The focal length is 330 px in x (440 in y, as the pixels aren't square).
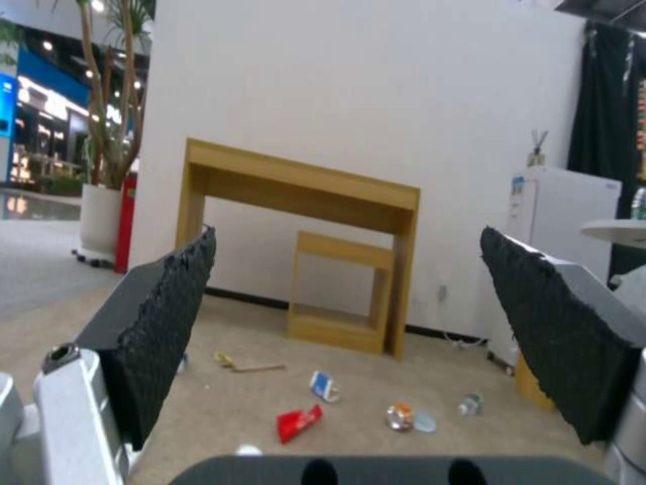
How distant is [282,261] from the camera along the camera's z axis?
2404 mm

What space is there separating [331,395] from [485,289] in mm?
1756

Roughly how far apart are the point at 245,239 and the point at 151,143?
0.83 m

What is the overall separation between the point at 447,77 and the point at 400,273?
4.225 ft

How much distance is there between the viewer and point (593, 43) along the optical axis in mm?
2520

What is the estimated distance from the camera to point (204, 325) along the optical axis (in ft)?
5.81

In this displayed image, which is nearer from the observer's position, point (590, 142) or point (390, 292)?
point (390, 292)

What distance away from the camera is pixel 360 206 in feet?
6.51

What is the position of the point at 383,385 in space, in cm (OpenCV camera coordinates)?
(28.0, 48.9, 149.5)

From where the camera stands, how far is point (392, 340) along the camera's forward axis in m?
1.90

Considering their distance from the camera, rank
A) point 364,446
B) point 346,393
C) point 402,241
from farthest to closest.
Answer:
point 402,241 > point 346,393 > point 364,446

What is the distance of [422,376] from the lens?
1700 mm

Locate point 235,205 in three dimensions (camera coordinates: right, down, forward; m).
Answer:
(-0.626, -0.210, 2.363)

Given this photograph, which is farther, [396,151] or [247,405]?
[396,151]

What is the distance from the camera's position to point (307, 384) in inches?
53.66

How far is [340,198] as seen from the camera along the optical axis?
6.312 ft

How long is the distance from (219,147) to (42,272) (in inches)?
54.72

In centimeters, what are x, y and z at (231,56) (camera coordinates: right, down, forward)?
(-65.0, -100.4, 231.7)

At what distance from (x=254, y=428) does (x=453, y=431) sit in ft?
2.47

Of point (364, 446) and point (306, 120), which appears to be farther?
point (306, 120)

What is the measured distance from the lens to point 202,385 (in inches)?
46.84

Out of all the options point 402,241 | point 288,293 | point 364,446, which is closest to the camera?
point 364,446

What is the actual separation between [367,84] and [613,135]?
2022 millimetres
